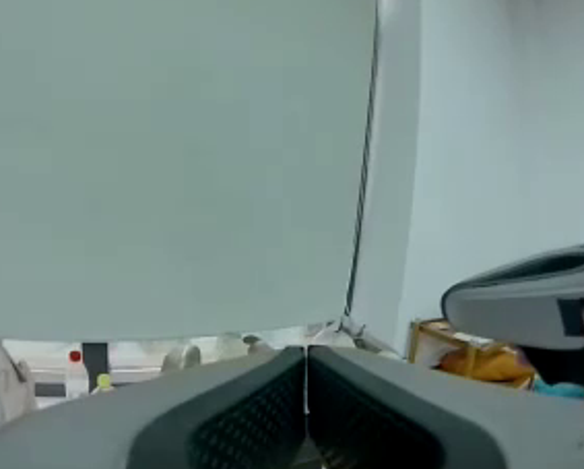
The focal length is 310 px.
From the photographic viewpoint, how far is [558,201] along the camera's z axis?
139.5 centimetres

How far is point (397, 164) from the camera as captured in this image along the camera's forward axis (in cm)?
110.2

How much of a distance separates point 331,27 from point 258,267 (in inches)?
37.43

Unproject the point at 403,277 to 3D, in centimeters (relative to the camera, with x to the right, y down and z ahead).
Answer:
(39.1, 15.9, 106.6)

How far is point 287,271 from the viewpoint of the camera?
1.108m

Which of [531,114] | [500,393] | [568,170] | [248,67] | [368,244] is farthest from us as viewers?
[531,114]

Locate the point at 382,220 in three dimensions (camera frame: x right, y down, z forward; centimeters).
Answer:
(34.6, -5.2, 115.8)

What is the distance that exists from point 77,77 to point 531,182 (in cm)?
215.9

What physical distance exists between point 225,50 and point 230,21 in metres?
0.105

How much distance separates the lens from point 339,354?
0.338ft

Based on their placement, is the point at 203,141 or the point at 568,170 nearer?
the point at 203,141

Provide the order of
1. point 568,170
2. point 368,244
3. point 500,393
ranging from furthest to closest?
point 568,170 > point 368,244 > point 500,393

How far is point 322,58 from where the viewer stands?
3.456ft

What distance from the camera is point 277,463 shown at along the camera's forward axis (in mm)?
93

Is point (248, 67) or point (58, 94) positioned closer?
point (58, 94)

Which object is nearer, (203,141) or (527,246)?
(203,141)

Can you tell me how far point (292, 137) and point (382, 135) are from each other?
0.385 m

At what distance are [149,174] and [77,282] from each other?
35.7 centimetres

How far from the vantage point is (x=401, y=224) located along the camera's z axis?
1.082 m

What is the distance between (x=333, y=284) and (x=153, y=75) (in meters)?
0.958

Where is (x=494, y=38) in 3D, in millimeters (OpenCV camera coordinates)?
(1114, -1057, 1305)

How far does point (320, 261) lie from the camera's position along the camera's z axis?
46.37 inches

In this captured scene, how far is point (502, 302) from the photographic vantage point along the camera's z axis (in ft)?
0.439
